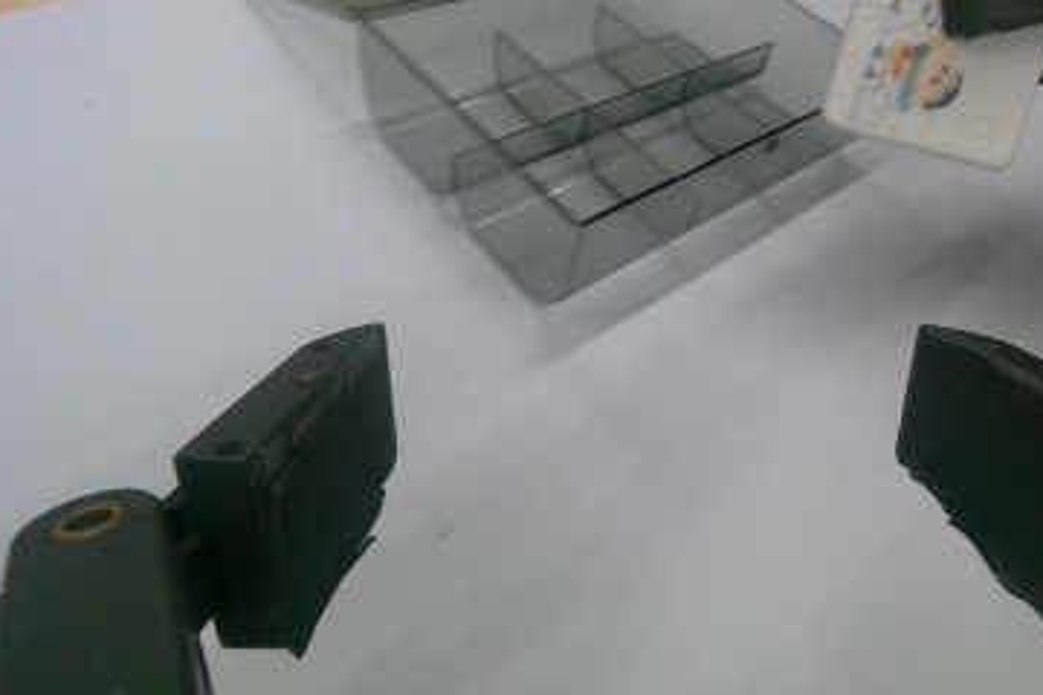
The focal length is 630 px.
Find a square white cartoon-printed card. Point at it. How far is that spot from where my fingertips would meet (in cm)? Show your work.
Where the fingertips would meet: at (636, 389), depth ≈ 11.4 cm
Square white cartoon-printed card: at (928, 91), depth ≈ 18.2 cm
Ahead = object depth - fingertip depth = 18.2 - 11.4 = 6.8 cm
Right of the fingertips ≈ 9.1 cm
Down from the fingertips ≈ -8.2 cm
Distance = sqrt(ahead^2 + right^2 + down^2) = sqrt(6.8^2 + 9.1^2 + (-8.2)^2) = 14.0 cm
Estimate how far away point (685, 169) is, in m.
0.27
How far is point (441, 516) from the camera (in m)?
0.17
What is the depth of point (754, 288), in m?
0.24
